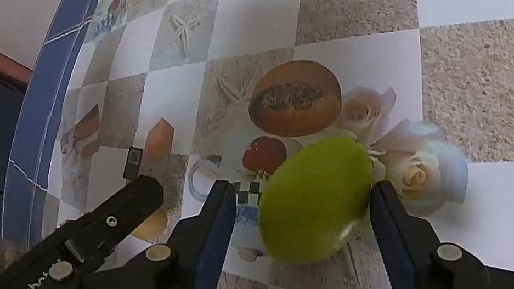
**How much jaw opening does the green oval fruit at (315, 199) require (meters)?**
0.03

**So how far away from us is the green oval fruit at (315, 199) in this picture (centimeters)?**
11

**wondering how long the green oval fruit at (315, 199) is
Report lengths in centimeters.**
5

